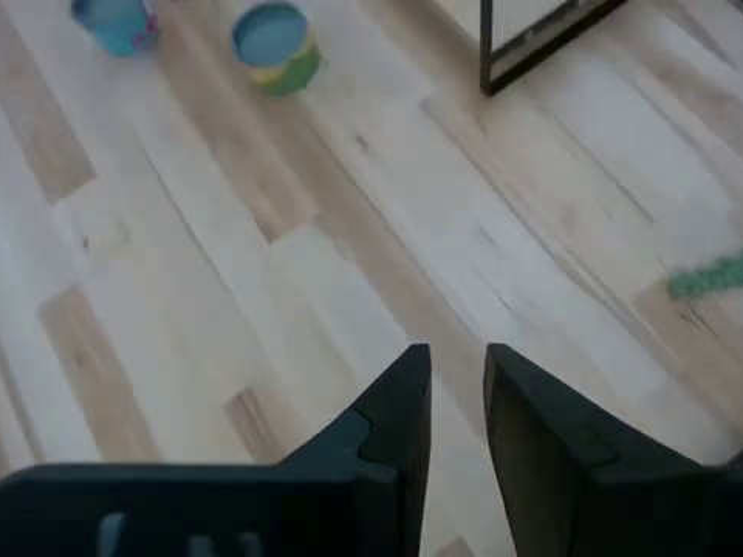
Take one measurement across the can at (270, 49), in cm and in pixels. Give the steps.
Actual size ≈ 6.0 cm
Edges: (242, 62), (312, 32)
Size in the image = √((312 − 242)² + (62 − 32)²) = 76 px
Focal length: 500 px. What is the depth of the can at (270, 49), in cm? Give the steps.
Depth = focal length × actual size ÷ size in the image = 500 × 6.0 ÷ 76 = 39.5 cm
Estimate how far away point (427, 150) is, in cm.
38.2
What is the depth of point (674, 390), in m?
0.314
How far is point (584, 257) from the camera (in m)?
0.344
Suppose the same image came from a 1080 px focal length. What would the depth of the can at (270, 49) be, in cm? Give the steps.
Depth = focal length × actual size ÷ size in the image = 1080 × 6.0 ÷ 76 = 85.3 cm
